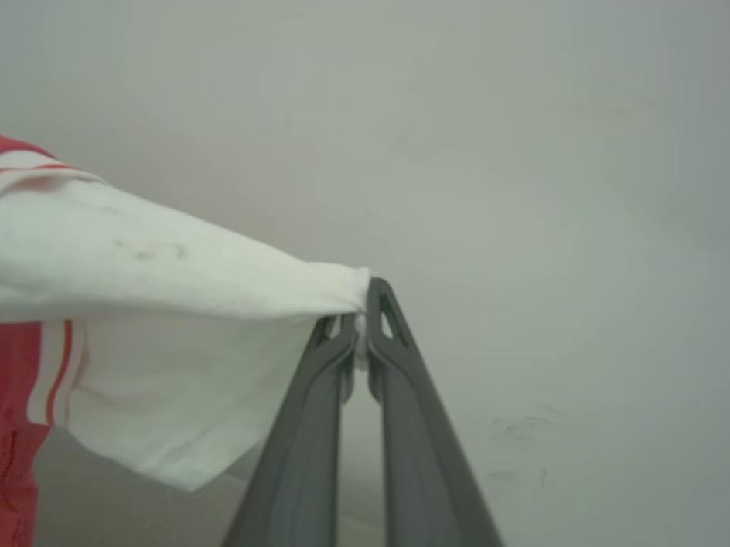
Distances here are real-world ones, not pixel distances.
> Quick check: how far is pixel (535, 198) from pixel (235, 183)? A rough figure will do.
Approximately 36 centimeters.
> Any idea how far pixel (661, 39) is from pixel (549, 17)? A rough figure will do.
roughly 10 centimeters
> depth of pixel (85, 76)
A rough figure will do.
Around 43 centimeters.
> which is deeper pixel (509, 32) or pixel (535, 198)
Pixel (535, 198) is more distant.
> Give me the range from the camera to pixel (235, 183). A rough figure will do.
I'd estimate 46 centimeters.
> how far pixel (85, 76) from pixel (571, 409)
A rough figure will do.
Looks like 78 centimeters.
